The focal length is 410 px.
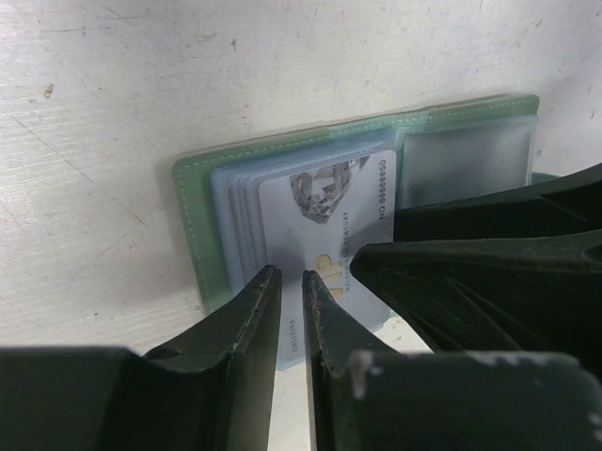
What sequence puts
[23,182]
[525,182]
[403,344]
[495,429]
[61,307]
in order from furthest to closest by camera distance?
[403,344] > [525,182] > [61,307] > [23,182] > [495,429]

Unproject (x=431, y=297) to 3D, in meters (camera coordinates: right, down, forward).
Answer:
(0.045, 0.025, 0.138)

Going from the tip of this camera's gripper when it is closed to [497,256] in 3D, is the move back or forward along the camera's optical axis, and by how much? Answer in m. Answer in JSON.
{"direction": "back", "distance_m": 0.030}

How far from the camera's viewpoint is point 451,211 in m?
0.16

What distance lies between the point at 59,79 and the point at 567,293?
153 mm

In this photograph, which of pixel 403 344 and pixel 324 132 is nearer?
pixel 324 132

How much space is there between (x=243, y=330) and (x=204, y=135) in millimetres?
74

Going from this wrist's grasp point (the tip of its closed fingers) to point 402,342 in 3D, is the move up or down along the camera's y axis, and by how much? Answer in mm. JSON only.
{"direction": "down", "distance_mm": 48}

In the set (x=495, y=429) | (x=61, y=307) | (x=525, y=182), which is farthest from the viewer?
(x=525, y=182)

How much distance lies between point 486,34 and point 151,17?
0.13m

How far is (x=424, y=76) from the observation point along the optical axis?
160mm

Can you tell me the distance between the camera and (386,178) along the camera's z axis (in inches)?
6.11

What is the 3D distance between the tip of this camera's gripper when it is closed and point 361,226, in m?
0.04

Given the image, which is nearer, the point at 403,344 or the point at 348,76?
the point at 348,76

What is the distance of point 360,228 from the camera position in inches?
6.29

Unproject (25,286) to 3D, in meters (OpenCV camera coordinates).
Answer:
(-0.091, 0.020, 0.133)

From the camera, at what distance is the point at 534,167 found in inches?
8.33

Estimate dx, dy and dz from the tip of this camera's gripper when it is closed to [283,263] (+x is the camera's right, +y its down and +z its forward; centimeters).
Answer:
(-0.3, -0.5, 0.3)

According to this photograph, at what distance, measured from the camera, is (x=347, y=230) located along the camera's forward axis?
0.517 ft

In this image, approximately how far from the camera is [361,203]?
155mm

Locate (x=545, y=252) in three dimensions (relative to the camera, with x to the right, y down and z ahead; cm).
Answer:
(6.8, 0.7, 11.2)

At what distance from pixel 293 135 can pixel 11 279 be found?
10.5cm

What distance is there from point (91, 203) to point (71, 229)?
0.01 m

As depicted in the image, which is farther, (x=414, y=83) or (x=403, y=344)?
(x=403, y=344)

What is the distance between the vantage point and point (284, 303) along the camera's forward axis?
0.16m

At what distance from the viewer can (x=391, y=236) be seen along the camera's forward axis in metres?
0.17

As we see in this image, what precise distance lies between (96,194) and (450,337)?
127 millimetres
